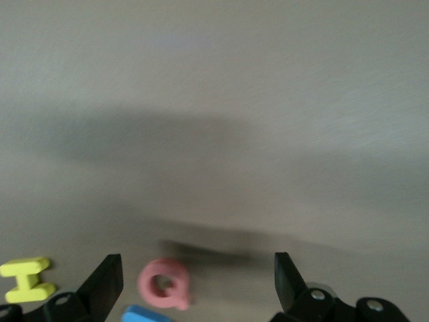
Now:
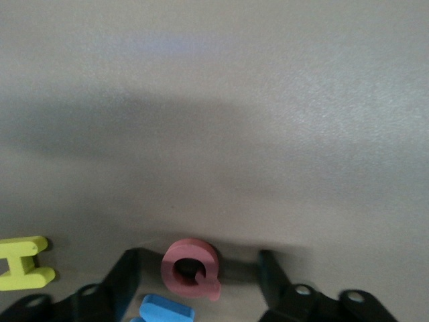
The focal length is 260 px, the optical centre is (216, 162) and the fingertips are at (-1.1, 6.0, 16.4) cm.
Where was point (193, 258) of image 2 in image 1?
[166, 274]
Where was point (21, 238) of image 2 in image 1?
[28, 259]
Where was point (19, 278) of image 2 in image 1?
[25, 292]
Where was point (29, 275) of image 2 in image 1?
[33, 289]
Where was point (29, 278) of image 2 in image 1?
[33, 292]
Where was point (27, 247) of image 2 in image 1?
[32, 267]
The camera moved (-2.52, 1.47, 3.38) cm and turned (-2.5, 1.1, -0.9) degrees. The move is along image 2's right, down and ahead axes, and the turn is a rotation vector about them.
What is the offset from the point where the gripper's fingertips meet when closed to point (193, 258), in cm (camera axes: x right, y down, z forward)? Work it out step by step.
In image 1: (166, 274)
Lens distortion: small
Without the rotation = (166, 274) rotated by (2.5, -1.1, 0.9) degrees = (160, 260)
Parallax in x = 160 − 193 = -33 px
Pixels from centre = 160 − 216 = -56 px
Depth = (focal length × move right − pixels from centre × move ahead) / parallax = (260 × (-2.52) − (-56) × 3.38) / (-33) = (-655.2 − (-189.28)) / (-33) = -465.92 / (-33) = 14.1 cm
Right of the camera = (x − centre x) × depth / focal length = (193 − 216) × 14.1 / 260 = -1.2 cm
Down from the camera = (y − centre y) × depth / focal length = (258 − 162) × 14.1 / 260 = 5.2 cm
From the fingertips = (right, down, depth) − fingertips = (-1.2, 5.2, 14.1) − (-1.1, 6.0, 16.4) = (-0.1, -0.8, -2.3) cm
Between the fingers? yes
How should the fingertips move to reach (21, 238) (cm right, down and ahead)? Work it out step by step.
In image 1: (28, 259)
Lens distortion: small
Without the rotation = (28, 259) rotated by (2.5, -1.1, 0.9) degrees = (22, 245)
Parallax in y = 245 − 238 = 7 px, too small to triangulate
Estimated depth ≈ 15.1 cm
Right of the camera = (x − centre x) × depth / focal length = (21 − 216) × 15.1 / 260 = -11.3 cm
Down from the camera = (y − centre y) × depth / focal length = (238 − 162) × 15.1 / 260 = 4.4 cm
From the fingertips = (right, down, depth) − fingertips = (-11.3, 4.4, 15.1) − (-1.1, 6.0, 16.4) = (-10.2, -1.6, -1.3) cm
Between the fingers? no
